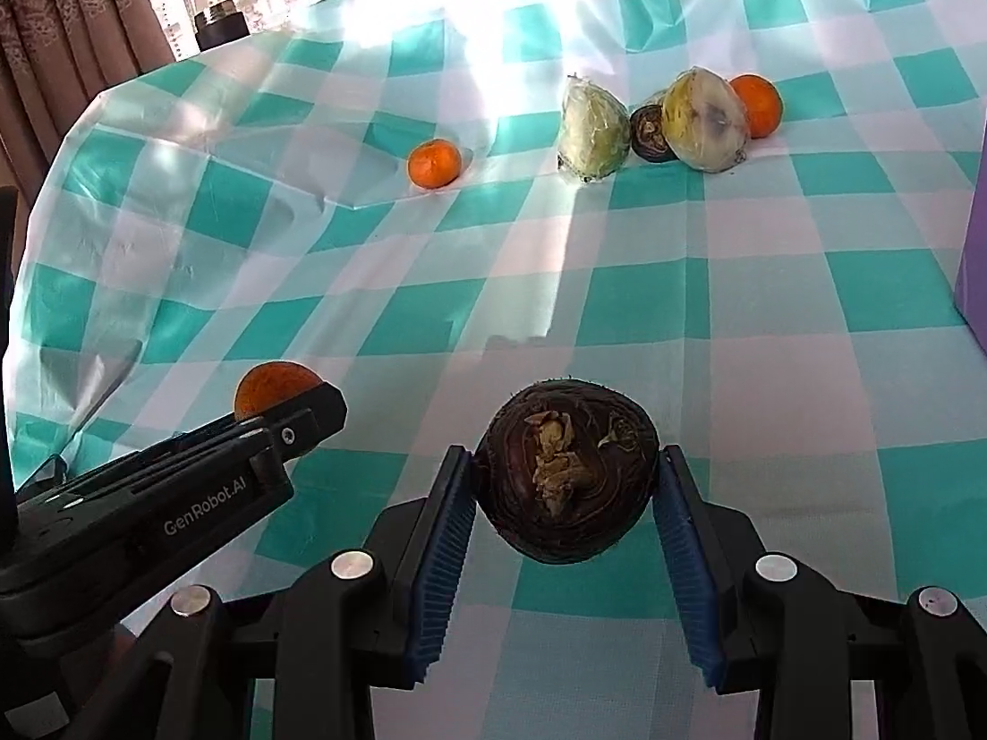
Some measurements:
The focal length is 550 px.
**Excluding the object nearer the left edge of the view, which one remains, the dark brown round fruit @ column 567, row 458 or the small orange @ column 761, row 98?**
The small orange.

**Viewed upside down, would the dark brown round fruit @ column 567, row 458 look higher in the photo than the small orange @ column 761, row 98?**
Yes.

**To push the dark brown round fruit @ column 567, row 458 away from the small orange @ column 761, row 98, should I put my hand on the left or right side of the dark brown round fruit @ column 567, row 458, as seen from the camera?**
Right.

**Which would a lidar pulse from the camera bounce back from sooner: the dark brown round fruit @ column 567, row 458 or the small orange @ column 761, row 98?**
The dark brown round fruit.

